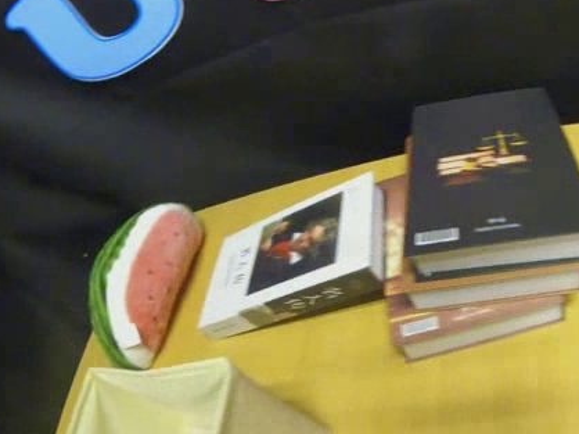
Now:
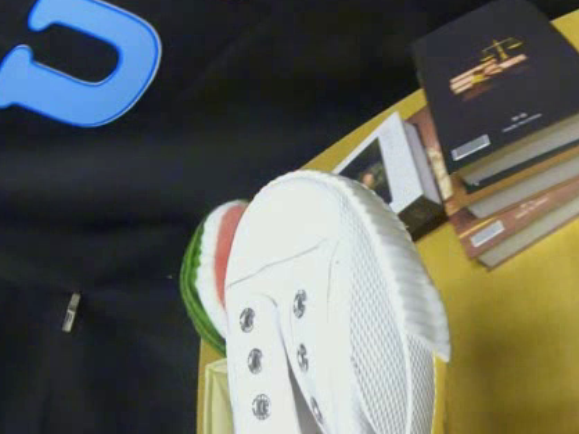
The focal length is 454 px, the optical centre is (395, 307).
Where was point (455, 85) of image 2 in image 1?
[442, 165]
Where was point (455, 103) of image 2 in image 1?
[436, 184]
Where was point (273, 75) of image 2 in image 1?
[269, 91]
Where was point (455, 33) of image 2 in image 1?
[462, 111]
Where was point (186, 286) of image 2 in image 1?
[97, 273]
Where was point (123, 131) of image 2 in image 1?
[104, 95]
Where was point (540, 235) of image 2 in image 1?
[471, 342]
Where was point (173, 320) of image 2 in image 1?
[72, 303]
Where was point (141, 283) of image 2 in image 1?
[55, 252]
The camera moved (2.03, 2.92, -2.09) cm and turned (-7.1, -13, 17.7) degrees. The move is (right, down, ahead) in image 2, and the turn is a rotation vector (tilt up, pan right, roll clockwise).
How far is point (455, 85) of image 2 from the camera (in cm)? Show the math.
In image 1: (442, 165)
Lens distortion: too large to triangulate
Depth ≈ 42.9 cm
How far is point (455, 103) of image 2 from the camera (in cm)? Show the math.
In image 1: (436, 184)
Lens distortion: too large to triangulate
Depth ≈ 41.6 cm
